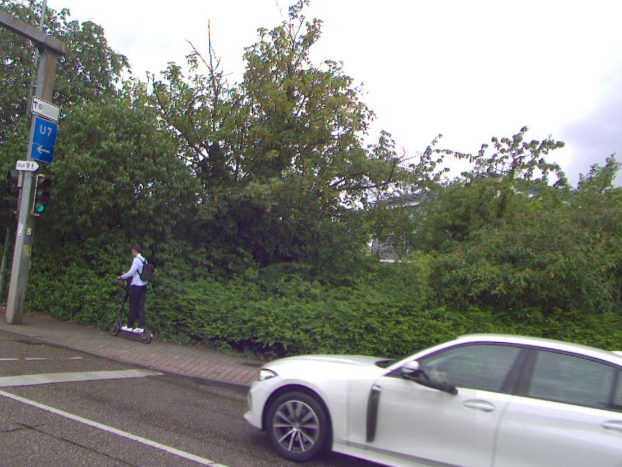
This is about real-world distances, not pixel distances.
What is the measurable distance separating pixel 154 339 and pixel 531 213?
31.4ft

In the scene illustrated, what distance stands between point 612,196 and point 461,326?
6543 mm

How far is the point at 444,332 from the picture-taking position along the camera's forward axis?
11.8m

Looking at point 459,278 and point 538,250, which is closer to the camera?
point 459,278

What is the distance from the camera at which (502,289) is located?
1171cm

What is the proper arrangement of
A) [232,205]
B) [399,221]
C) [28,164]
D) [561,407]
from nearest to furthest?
1. [561,407]
2. [28,164]
3. [232,205]
4. [399,221]

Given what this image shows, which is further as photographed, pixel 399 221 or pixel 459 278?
pixel 399 221

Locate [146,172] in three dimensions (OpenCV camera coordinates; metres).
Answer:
(-3.56, -1.27, 11.80)

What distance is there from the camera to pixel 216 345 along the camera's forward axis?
1221 centimetres

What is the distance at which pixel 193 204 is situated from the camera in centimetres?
1339

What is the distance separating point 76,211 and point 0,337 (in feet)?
10.3

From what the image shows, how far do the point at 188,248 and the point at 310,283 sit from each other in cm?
331

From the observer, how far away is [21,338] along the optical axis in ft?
34.2

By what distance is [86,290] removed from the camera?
12.6 metres

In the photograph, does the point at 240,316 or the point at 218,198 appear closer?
the point at 240,316

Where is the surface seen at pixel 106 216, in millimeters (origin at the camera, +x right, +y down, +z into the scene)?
(-4803, -401, 12702)

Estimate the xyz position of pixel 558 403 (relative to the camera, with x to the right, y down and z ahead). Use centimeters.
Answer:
(195, 130, 451)

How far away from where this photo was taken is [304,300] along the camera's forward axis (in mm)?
12543

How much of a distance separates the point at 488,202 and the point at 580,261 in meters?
3.89

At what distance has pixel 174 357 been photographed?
1041 cm

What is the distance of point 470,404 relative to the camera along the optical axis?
4.59 m

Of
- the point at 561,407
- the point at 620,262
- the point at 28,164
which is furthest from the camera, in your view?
the point at 620,262

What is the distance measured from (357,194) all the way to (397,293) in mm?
6979
